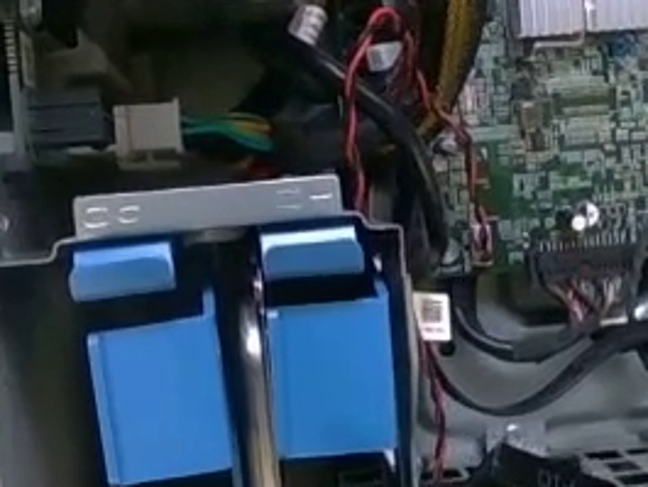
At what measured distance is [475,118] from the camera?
30.5 cm

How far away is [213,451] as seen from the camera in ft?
0.540

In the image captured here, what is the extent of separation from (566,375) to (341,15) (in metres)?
0.139

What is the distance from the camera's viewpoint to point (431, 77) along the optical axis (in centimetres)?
24.5

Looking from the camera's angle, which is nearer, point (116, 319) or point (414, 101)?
point (116, 319)

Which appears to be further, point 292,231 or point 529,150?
point 529,150

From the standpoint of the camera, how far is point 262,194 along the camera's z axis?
16.3cm

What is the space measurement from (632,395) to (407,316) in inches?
7.28

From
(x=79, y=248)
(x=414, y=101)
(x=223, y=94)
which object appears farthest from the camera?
(x=223, y=94)

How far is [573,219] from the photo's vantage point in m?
0.309

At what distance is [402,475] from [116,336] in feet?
0.182

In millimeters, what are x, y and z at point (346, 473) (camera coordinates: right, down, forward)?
(4, 41, 172)

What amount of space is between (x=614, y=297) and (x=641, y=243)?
0.019 metres

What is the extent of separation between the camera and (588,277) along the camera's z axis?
0.307 meters

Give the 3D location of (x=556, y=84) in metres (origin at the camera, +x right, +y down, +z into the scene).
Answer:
(0.074, -0.050, 0.307)

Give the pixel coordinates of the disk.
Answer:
[328, 368]

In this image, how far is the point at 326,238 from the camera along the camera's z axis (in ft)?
0.528

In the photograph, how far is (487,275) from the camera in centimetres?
31.4
